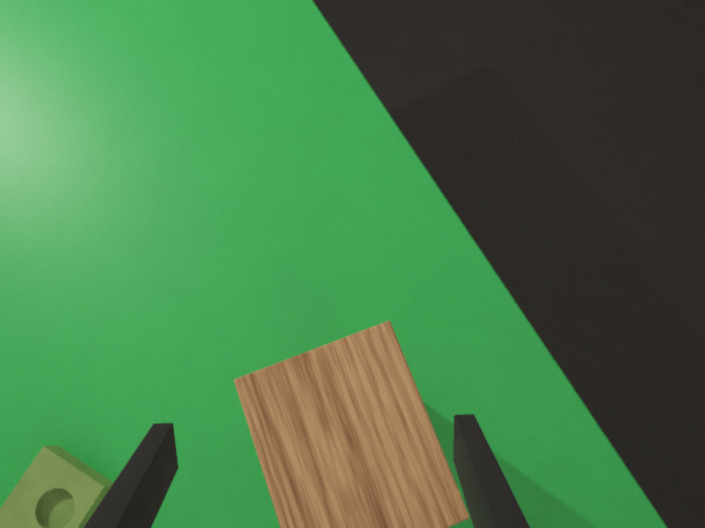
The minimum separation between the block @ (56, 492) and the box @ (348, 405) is 0.162 m.
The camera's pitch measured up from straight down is 17 deg.
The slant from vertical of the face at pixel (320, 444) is 90 deg.
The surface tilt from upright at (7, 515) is 90 deg.
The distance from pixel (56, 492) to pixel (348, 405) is 0.338 m.
